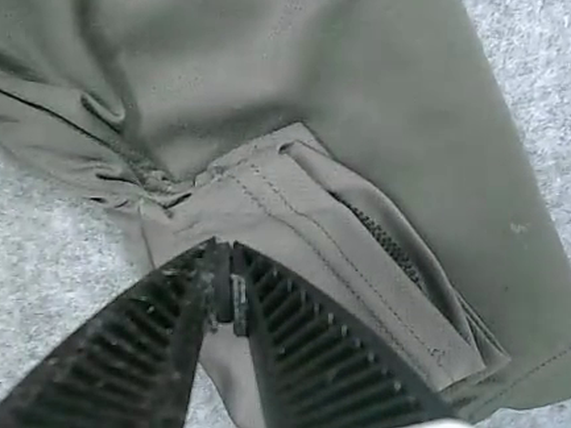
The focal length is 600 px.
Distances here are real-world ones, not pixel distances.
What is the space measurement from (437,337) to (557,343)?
0.181 feet

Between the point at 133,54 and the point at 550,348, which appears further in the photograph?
the point at 550,348

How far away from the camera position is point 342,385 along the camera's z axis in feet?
0.312

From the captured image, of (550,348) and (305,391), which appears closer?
(305,391)

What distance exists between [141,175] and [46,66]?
4.3 centimetres

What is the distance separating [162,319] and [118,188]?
0.303ft

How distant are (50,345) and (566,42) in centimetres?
20.5

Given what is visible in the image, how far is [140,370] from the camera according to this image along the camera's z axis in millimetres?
96

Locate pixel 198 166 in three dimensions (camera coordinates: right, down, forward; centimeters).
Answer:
(-2.8, -1.5, 18.9)

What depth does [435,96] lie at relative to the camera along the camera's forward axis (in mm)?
190

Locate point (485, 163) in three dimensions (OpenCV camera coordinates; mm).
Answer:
(66, -17, 199)

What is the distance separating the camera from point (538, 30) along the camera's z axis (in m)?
0.193

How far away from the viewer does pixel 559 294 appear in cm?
21.7

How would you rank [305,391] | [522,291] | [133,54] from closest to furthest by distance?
[305,391]
[133,54]
[522,291]

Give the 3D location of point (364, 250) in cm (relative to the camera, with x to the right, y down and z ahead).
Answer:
(2.5, 1.2, 19.1)

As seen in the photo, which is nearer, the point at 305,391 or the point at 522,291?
the point at 305,391

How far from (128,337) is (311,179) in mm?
98

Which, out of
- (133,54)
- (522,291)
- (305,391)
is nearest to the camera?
(305,391)

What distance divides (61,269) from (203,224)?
56 millimetres

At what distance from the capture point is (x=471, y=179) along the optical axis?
200mm

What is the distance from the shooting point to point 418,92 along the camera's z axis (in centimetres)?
19.0

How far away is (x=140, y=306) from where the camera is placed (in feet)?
0.360

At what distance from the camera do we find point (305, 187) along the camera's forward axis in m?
0.188
